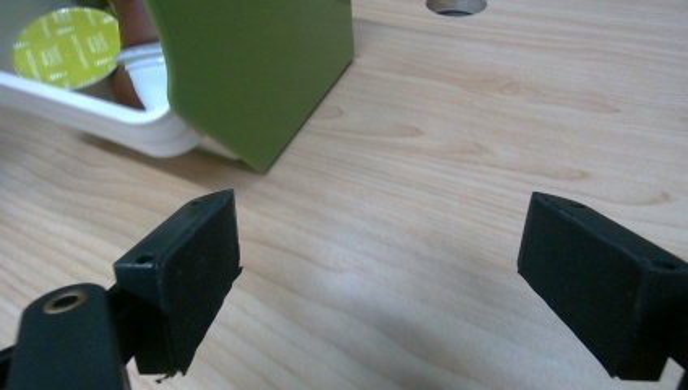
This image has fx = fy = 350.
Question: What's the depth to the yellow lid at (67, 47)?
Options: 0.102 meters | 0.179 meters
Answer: 0.179 meters

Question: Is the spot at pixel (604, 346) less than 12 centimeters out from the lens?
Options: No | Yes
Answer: Yes

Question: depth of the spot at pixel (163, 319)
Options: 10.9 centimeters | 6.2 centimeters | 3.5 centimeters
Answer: 6.2 centimeters

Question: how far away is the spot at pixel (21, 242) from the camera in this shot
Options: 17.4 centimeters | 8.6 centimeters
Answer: 17.4 centimeters

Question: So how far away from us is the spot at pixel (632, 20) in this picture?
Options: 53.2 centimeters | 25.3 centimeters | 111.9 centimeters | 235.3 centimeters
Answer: 25.3 centimeters

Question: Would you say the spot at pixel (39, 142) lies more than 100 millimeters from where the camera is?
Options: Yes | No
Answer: Yes

